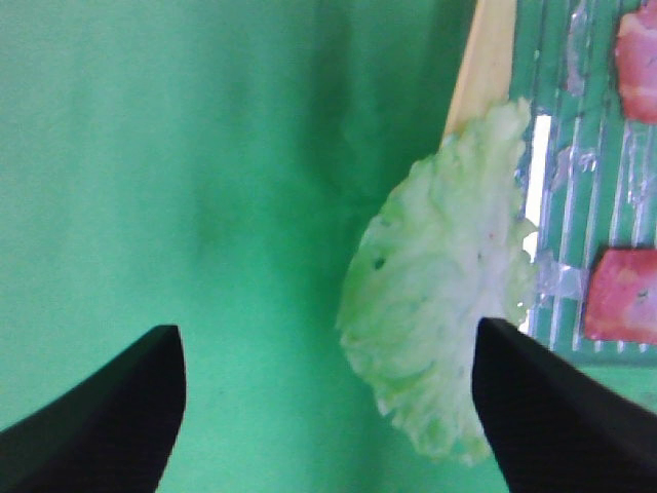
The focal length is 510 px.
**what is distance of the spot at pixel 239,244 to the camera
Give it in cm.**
Somewhere near 21.6cm.

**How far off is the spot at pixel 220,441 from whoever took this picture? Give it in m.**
Depth: 0.225m.

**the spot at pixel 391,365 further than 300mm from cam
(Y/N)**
N

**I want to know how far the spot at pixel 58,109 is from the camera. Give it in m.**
Around 0.203m.

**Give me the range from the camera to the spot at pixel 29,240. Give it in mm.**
208mm.

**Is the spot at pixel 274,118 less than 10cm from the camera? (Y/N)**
N

